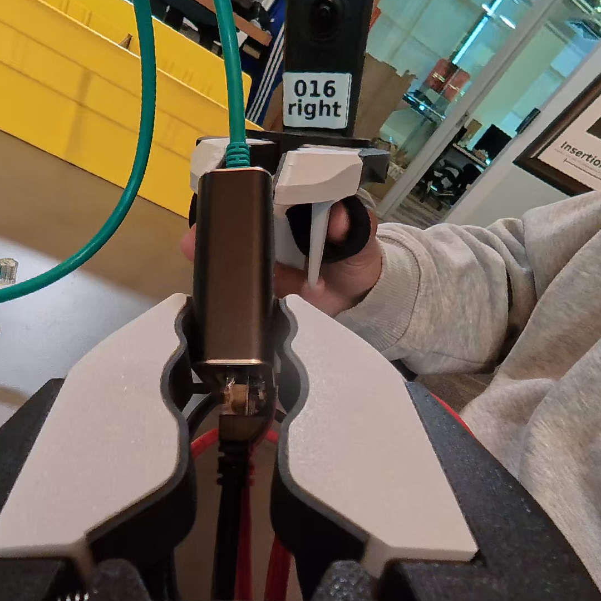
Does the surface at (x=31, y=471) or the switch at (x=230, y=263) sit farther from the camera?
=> The switch at (x=230, y=263).
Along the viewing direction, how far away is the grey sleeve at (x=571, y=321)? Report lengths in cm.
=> 34.1 centimeters.
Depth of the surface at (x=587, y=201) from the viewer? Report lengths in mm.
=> 397 millimeters.
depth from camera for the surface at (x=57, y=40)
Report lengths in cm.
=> 30.3 centimeters.
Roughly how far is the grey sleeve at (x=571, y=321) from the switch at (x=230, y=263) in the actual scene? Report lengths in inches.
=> 11.9 inches.
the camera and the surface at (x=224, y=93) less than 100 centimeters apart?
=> Yes.
